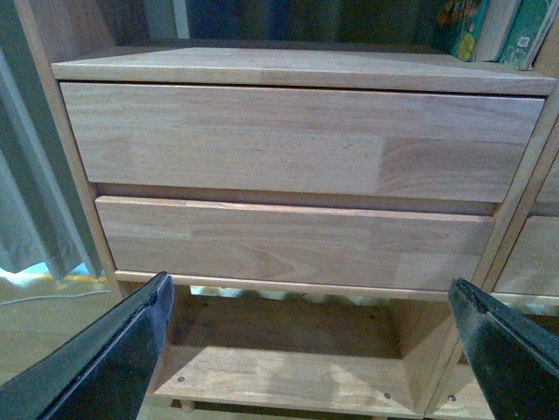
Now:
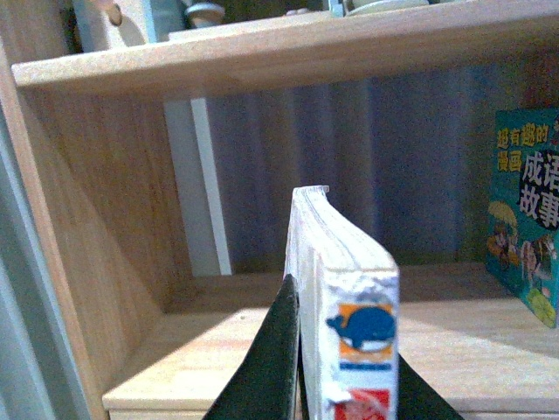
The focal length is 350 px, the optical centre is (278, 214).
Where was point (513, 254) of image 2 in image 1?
[456, 11]
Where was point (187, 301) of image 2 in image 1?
[142, 45]
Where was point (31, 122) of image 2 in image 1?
out of view
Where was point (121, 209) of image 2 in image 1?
out of view
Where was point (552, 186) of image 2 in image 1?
out of view
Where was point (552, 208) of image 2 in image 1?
out of view
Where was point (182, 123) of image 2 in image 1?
out of view
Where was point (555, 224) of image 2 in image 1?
out of view
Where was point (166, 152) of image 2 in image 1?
out of view
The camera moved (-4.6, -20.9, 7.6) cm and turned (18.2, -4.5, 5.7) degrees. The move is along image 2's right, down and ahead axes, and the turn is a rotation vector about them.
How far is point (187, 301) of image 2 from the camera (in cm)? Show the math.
Same point in image 1: (142, 45)
Lens distortion: small
Without the rotation = (142, 45) rotated by (-18.2, 4.5, -5.7) degrees = (174, 181)
Parallax in y = 181 - 301 = -120 px
Pixels from centre = 181 - 214 = -33 px
Depth = (focal length * move down - pixels from centre * move ahead) / parallax = (350 * (-20.9) - (-33) * 7.6) / (-120) = (-7315 - (-250.8)) / (-120) = -7064.2 / (-120) = 58.9 cm
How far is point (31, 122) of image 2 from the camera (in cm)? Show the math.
Same point in image 1: out of view, so can't triangulate
Depth: about 28.9 cm
